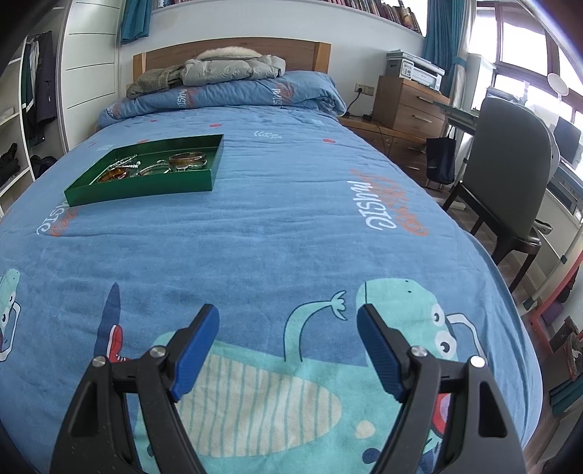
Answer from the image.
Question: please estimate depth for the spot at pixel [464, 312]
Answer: 18.3 centimeters.

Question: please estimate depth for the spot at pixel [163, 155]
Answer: 42.2 centimeters.

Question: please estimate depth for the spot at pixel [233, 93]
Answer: 99.8 centimeters.

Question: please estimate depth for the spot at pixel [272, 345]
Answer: 15.7 centimeters.

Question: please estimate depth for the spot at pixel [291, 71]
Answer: 118.2 centimeters.

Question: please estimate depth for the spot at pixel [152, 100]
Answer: 92.1 centimeters.

